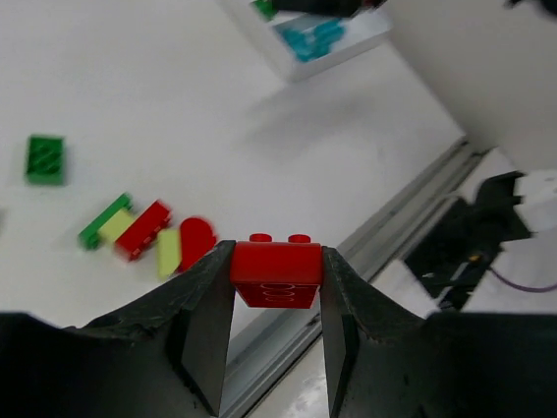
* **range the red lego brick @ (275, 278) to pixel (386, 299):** 2 in
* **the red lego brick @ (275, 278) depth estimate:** 5 in
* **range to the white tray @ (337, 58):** 26 in
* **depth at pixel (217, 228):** 18 in
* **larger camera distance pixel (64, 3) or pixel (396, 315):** pixel (64, 3)
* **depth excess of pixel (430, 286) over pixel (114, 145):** 3 in
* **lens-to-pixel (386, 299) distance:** 4 in
